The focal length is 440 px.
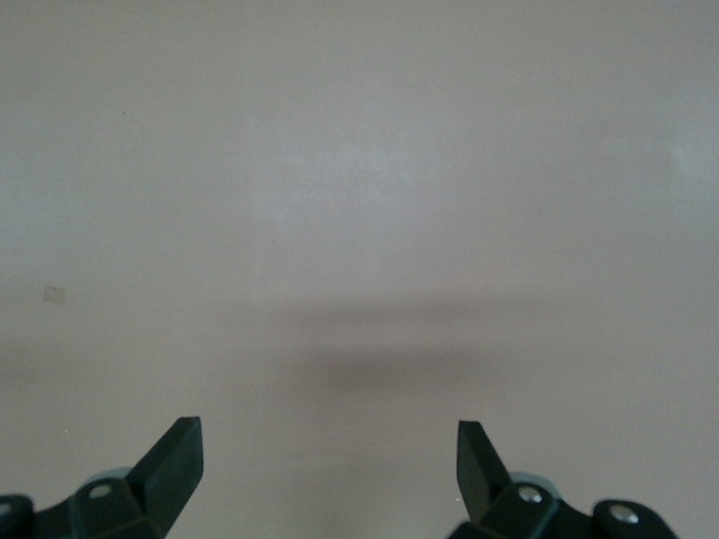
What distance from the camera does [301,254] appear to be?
583mm

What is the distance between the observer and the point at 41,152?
1.885ft

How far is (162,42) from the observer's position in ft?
1.831

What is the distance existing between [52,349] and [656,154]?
0.860 metres

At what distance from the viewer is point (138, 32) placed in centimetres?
55.7

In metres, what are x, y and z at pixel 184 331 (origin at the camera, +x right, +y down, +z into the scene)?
(-0.244, 0.083, 0.596)

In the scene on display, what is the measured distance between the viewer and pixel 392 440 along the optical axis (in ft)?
1.991

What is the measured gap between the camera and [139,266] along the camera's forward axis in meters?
0.588

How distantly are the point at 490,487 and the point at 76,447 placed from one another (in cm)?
69.7

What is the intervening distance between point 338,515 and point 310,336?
0.266 metres

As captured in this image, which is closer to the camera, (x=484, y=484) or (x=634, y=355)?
(x=484, y=484)

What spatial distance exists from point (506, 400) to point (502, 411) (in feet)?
0.055

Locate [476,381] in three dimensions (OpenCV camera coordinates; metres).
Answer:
(0.157, 0.151, 0.596)

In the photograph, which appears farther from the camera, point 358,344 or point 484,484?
point 358,344

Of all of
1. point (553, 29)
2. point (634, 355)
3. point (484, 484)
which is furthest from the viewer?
point (634, 355)

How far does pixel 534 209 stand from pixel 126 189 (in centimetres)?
54.3

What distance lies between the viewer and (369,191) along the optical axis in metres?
0.573

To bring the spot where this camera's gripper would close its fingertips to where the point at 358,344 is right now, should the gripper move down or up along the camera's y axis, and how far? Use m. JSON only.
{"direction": "down", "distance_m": 0.040}

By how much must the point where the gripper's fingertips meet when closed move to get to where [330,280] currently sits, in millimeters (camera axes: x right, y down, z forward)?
(-32, -48, 422)

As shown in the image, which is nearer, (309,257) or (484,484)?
(484,484)

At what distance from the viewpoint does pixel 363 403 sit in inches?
23.70

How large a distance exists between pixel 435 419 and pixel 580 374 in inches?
8.20

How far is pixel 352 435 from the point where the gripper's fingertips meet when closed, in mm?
474

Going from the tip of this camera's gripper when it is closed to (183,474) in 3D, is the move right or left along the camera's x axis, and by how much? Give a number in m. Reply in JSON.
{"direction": "left", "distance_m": 0.045}

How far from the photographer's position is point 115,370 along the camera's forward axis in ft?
1.979

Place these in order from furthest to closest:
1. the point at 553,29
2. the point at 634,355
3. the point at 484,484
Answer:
the point at 634,355 → the point at 553,29 → the point at 484,484

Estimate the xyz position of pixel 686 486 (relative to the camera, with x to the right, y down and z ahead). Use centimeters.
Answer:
(45.7, 30.4, 60.7)
